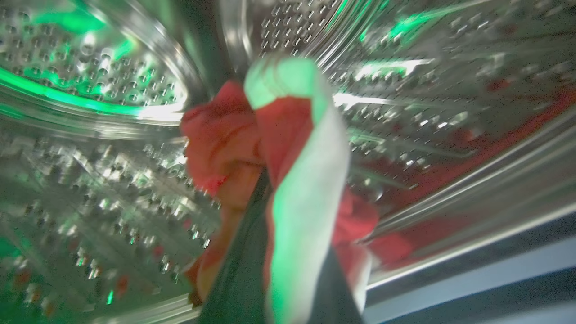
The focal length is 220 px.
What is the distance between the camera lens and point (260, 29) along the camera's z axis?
283mm
